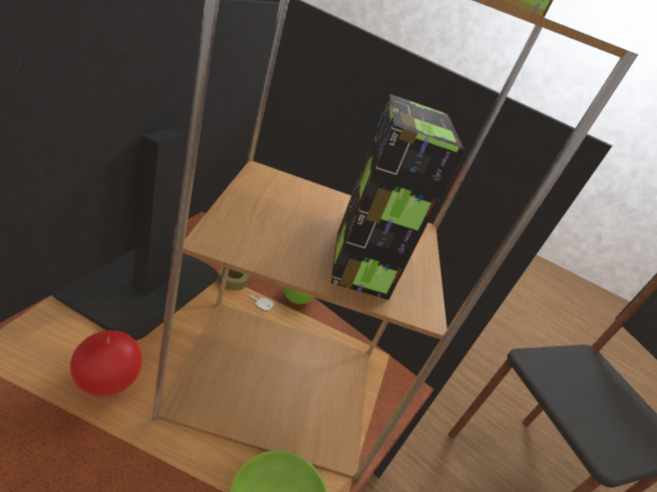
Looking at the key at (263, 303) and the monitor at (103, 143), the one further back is the key.
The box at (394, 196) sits 39.0 centimeters from the camera.
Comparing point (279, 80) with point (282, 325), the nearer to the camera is point (282, 325).
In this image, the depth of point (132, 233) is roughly 66.4 centimeters.
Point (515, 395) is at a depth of 190.9 centimeters.
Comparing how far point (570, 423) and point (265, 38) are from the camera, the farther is point (570, 423).
